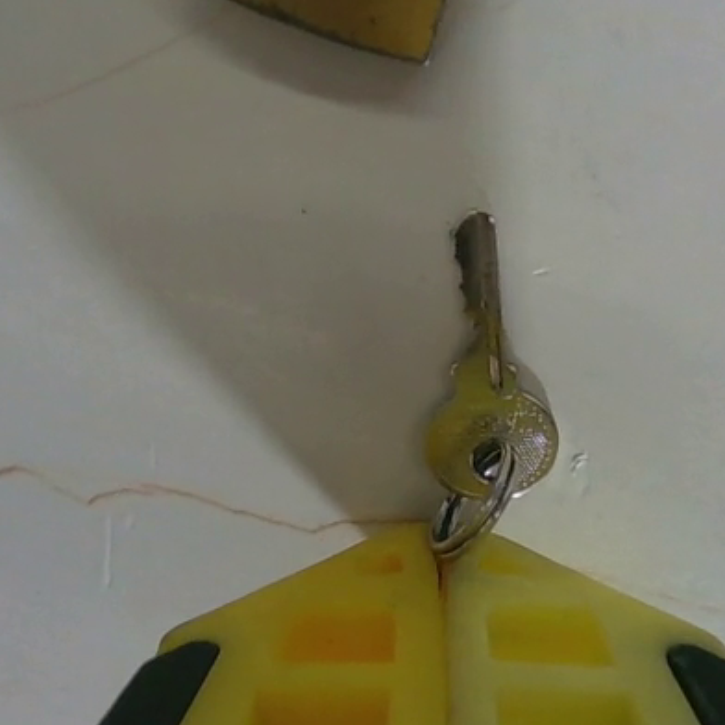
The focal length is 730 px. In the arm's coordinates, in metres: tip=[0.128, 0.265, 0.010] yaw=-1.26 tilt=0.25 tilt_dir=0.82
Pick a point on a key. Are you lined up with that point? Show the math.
Key: pixel (496, 409)
Where the gripper would land: (443, 563)
Gap right in the picture ~ 0.007 m
Gap up in the picture ~ 0.024 m
Picture right, in the arm's axes = (cos(yaw), sin(yaw)) = (cos(-1.26), sin(-1.26)) = (0.306, -0.952)
Picture up, in the arm's axes = (-sin(yaw), cos(yaw)) = (0.952, 0.306)
Move = gap right * picture right + gap up * picture up = 0.007 * (0.306, -0.952) + 0.024 * (0.952, 0.306) = (0.025, 0.001) m
Goal = tip + move = (0.128, 0.265) + (0.025, 0.001) = (0.153, 0.266) m
Distance to move = sqrt(0.025**2 + 0.001**2) = 0.025 m
Lined up (within 0.02 m)? 0.025 >= 0.02, so no
